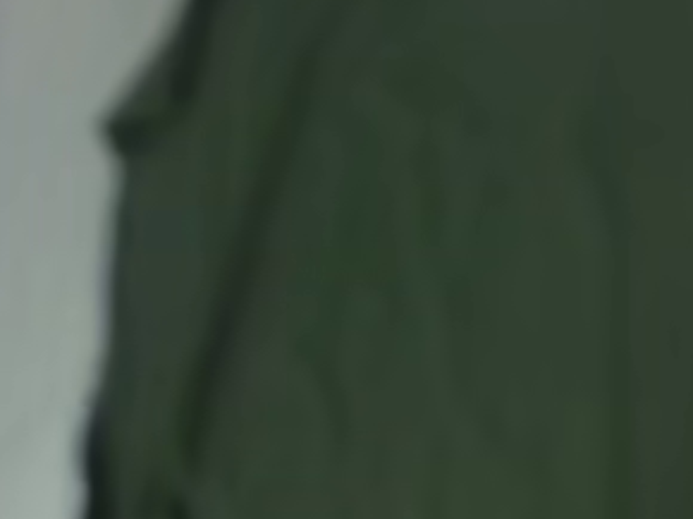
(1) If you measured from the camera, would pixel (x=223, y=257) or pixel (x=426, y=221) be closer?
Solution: pixel (x=426, y=221)
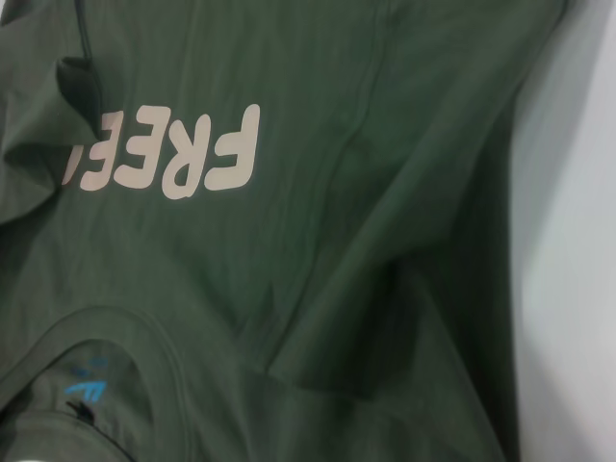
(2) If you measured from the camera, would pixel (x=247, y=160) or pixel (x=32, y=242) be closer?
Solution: pixel (x=247, y=160)
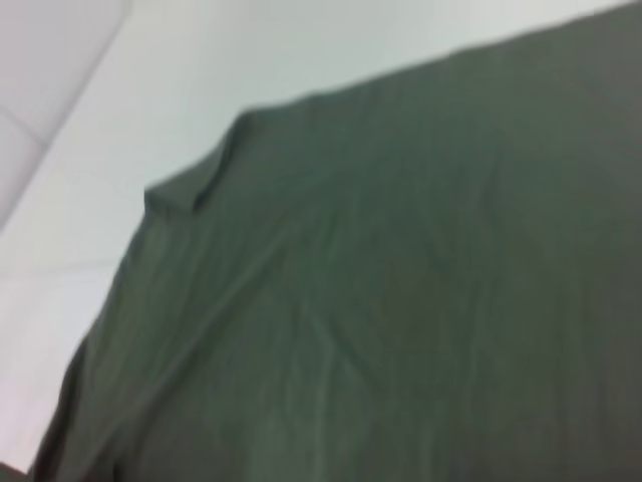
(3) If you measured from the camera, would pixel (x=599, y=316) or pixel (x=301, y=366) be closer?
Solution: pixel (x=599, y=316)
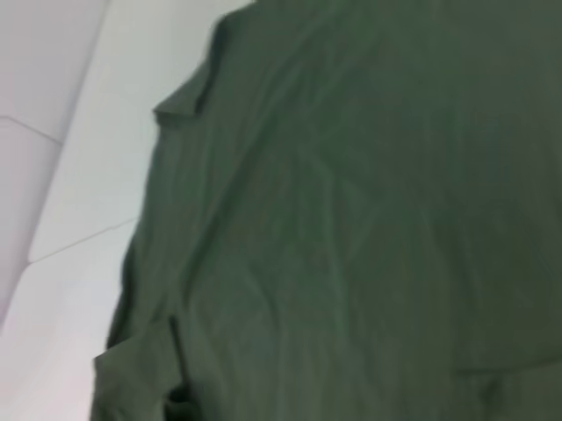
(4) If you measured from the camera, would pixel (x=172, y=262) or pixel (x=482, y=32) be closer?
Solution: pixel (x=482, y=32)
